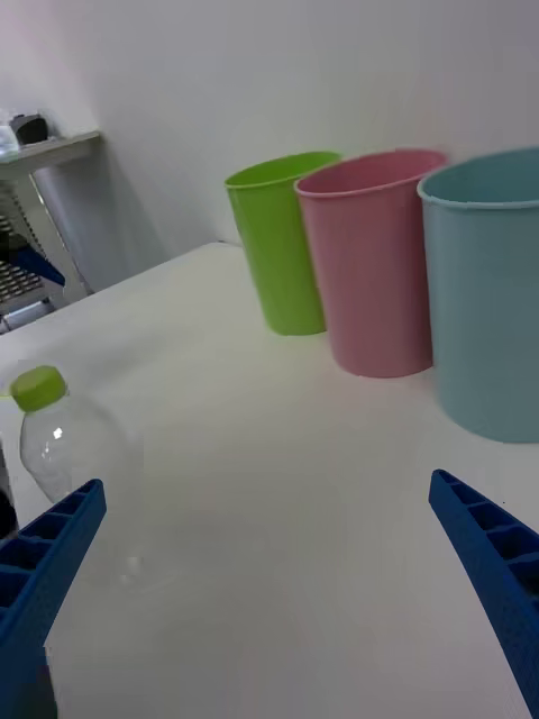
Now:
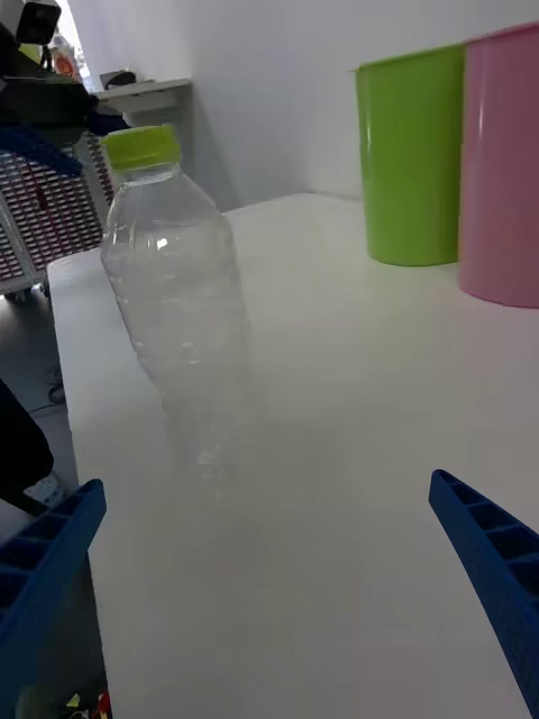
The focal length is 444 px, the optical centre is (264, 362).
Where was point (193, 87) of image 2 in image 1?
[104, 137]
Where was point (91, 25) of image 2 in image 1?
out of view
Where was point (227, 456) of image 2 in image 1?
[146, 547]
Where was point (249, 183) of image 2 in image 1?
[169, 228]
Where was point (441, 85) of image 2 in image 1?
[292, 204]
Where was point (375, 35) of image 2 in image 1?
[253, 118]
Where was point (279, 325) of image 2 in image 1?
[188, 409]
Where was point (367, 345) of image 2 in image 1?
[256, 426]
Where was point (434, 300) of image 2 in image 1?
[310, 373]
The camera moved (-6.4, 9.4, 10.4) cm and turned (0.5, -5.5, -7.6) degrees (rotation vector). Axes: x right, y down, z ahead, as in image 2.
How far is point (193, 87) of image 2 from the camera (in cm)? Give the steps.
Same point in image 1: (104, 137)
Lens distortion: too large to triangulate
Estimated depth ≈ 142.3 cm
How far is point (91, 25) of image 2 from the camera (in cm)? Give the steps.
Same point in image 1: out of view, so can't triangulate
Estimated depth ≈ 225.0 cm
